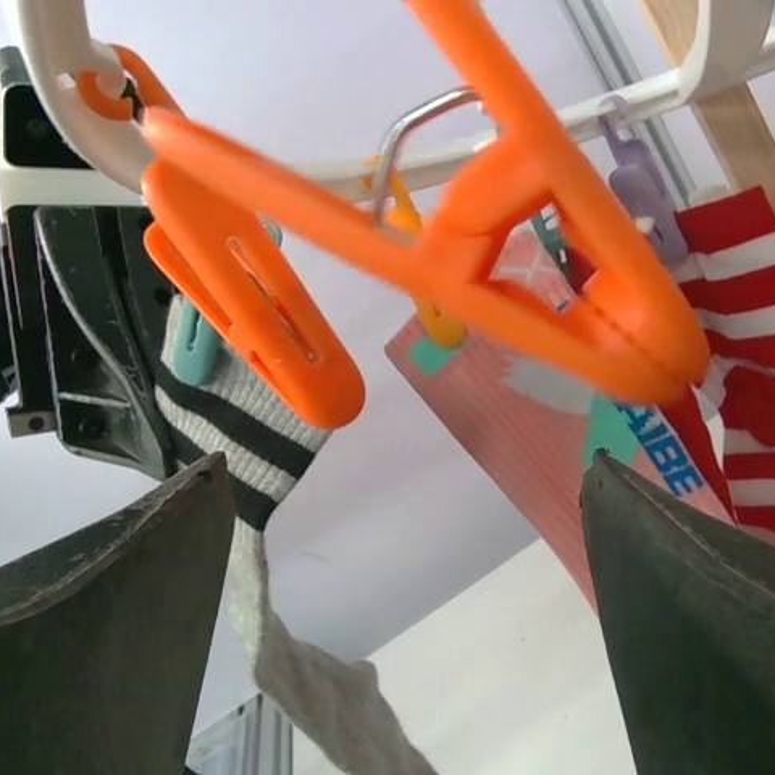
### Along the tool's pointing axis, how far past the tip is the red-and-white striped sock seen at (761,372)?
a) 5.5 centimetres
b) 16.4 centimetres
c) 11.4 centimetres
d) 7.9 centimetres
c

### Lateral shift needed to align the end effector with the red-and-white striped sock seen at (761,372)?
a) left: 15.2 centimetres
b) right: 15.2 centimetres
b

